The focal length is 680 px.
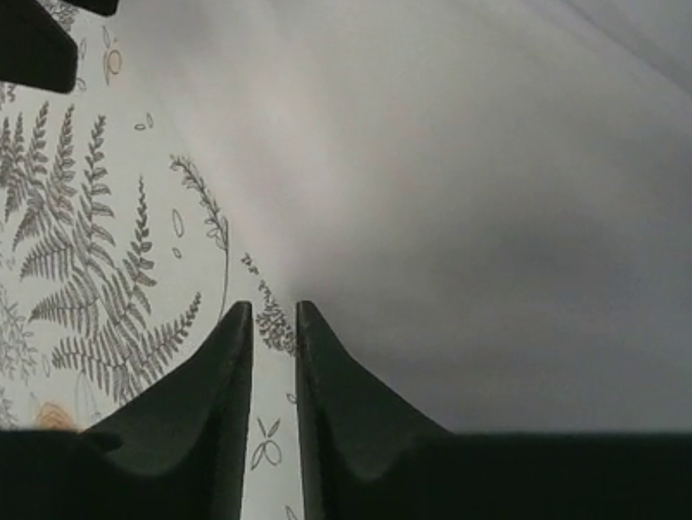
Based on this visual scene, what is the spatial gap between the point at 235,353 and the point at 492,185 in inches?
2.43

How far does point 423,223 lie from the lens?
15.1 cm

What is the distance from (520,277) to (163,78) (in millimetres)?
121

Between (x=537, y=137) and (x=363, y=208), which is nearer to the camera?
(x=537, y=137)

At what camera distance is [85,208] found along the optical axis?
23.3 centimetres

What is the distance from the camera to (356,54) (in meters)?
0.15

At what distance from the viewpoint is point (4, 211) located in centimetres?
27.1

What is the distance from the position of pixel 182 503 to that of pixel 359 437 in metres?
0.02

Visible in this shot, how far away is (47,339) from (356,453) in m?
0.23

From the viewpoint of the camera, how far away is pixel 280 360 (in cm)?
18.5

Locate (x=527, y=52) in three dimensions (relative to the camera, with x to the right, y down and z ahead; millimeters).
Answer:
(35, -40, 132)

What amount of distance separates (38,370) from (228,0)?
0.18 metres

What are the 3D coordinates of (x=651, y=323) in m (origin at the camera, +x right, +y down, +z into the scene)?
(0.054, 0.011, 0.127)

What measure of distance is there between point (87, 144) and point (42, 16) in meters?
0.12

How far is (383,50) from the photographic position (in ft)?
0.49

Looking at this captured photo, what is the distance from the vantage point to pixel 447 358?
0.15 meters

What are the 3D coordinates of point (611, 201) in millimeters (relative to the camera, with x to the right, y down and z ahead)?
(48, -11, 127)

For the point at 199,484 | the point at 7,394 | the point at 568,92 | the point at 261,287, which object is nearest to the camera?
the point at 199,484

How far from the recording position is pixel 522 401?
0.473ft

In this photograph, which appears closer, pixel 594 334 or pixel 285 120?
pixel 594 334

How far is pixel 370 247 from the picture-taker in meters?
0.16

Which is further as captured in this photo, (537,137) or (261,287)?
(261,287)

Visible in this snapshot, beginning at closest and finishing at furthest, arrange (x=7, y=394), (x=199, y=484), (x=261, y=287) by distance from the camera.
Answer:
(x=199, y=484) < (x=261, y=287) < (x=7, y=394)
